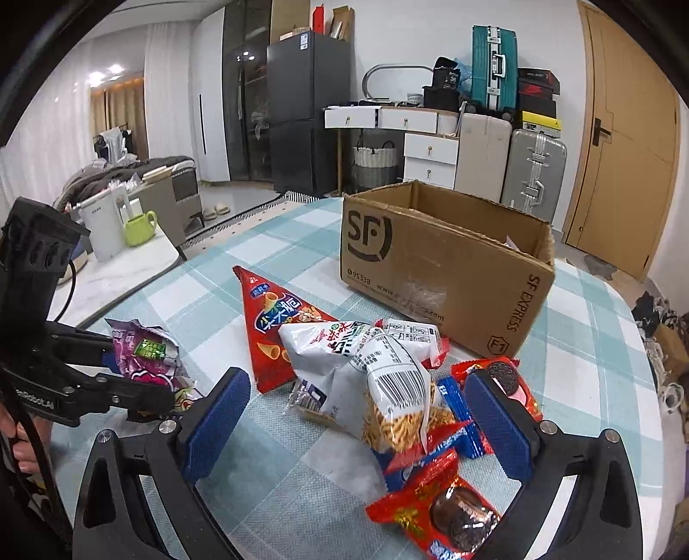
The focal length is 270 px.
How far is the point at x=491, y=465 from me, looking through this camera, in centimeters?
I'd say 14.5 centimeters.

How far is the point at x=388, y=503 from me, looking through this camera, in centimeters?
I'd say 11.8 centimeters.

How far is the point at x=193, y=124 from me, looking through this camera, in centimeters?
I'd say 240.5 centimeters.

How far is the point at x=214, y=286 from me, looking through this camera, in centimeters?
I'd say 32.9 centimeters.

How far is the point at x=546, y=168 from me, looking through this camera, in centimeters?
I'd say 109.8 centimeters.

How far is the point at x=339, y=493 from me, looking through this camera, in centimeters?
I'd say 13.9 centimeters.

